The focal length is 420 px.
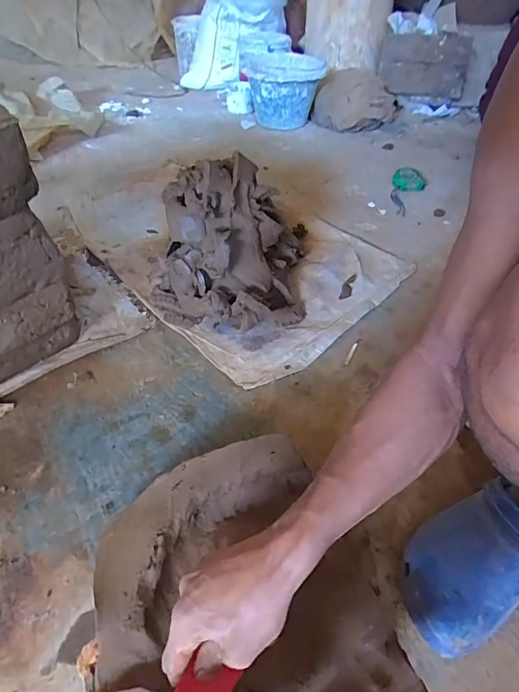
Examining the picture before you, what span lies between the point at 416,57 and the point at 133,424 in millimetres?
1390

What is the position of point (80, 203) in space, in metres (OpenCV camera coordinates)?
(-0.409, -0.325, 0.958)

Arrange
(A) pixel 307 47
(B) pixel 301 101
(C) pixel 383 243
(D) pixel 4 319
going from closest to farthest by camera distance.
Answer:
(D) pixel 4 319, (C) pixel 383 243, (B) pixel 301 101, (A) pixel 307 47

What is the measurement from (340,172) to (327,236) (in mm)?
316

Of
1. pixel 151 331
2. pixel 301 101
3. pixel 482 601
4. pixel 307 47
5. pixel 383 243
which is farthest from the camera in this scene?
pixel 307 47

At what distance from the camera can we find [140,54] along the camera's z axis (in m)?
1.65

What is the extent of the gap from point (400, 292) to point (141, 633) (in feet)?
2.15

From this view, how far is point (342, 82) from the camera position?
1229mm

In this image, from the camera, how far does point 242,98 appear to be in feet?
4.13

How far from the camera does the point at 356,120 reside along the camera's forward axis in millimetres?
1191

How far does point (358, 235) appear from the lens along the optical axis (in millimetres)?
899

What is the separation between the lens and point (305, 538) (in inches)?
12.84

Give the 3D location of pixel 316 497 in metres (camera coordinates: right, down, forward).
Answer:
(0.047, 0.123, 0.341)

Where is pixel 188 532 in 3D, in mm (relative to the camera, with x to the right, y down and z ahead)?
(-75, 198, 447)

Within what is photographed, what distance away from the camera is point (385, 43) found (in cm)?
131.8

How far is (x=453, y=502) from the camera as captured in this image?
0.51 m

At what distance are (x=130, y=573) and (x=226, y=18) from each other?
1.54 meters

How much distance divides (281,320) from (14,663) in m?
0.54

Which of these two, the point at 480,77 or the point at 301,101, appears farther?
the point at 480,77

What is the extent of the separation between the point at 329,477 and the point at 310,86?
1194mm

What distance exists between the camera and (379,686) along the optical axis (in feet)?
1.17

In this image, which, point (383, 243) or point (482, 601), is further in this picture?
point (383, 243)
